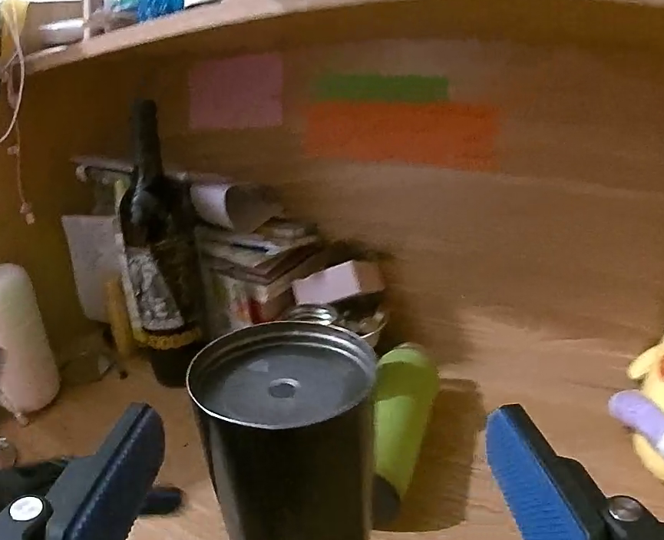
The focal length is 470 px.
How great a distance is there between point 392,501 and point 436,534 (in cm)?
5.1

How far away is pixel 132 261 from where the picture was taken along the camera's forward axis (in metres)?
0.431

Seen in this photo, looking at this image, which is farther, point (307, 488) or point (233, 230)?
point (233, 230)

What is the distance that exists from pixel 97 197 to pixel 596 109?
57.7 centimetres

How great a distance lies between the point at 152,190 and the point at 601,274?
1.453 ft

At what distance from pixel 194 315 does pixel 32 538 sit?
0.419 meters

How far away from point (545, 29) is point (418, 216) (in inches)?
9.61

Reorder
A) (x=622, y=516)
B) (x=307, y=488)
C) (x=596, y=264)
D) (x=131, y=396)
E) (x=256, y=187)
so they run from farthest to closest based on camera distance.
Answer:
(x=256, y=187), (x=131, y=396), (x=596, y=264), (x=307, y=488), (x=622, y=516)

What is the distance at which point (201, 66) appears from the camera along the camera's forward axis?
552 mm

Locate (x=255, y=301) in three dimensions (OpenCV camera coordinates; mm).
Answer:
(-80, 33, 490)

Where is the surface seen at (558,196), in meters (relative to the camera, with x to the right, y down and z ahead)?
(0.216, -0.072, 0.413)

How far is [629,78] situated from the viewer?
0.336m

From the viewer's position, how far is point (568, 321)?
447 millimetres

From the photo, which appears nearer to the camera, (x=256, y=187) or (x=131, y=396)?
(x=131, y=396)

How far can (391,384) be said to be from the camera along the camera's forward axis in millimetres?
383

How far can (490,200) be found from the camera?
0.448 meters

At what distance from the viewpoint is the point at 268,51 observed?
502 mm

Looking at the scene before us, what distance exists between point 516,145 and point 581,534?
1.338 feet

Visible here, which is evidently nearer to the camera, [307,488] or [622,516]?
[622,516]

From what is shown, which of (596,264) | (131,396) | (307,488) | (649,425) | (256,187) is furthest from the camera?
(256,187)

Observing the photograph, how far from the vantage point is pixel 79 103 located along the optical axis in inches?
20.14

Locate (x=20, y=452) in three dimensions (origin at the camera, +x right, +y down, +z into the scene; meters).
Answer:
(-0.310, 0.179, 0.371)

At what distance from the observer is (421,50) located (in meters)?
0.425
